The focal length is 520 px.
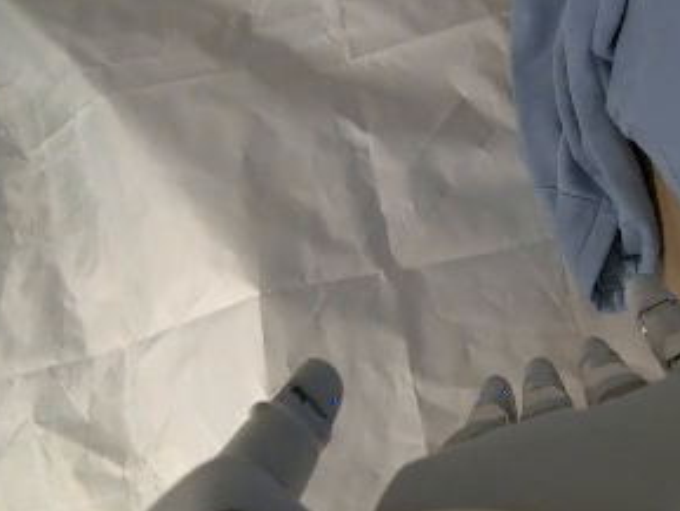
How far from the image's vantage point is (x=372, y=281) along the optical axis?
514mm

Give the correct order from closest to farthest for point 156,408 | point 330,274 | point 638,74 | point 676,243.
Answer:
1. point 638,74
2. point 676,243
3. point 330,274
4. point 156,408

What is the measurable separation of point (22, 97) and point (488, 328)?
0.60m

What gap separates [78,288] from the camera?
0.64 metres

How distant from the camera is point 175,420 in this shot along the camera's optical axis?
22.07 inches

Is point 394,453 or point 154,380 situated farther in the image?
point 154,380

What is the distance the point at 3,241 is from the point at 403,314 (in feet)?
1.54

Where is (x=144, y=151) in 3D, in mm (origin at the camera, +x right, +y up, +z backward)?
(-192, 97, -597)

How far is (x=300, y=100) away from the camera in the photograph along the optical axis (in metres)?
0.58

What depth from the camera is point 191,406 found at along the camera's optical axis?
0.55 meters

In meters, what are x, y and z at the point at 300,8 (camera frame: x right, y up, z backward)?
(-0.038, 0.259, -0.630)

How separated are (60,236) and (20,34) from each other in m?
0.23

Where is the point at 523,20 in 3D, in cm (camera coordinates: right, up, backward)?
(16.7, 19.5, -45.4)

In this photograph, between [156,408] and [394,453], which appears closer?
[394,453]

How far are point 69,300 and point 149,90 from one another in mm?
227

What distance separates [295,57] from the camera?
615 millimetres

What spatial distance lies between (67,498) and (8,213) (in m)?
0.30

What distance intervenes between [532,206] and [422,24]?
22.3 centimetres

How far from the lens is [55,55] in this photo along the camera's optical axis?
67.2 centimetres

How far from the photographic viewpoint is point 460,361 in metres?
0.49

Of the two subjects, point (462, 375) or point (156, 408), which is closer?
point (462, 375)

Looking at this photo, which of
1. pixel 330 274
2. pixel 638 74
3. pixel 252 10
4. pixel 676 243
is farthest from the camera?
pixel 252 10

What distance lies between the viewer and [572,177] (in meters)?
0.44
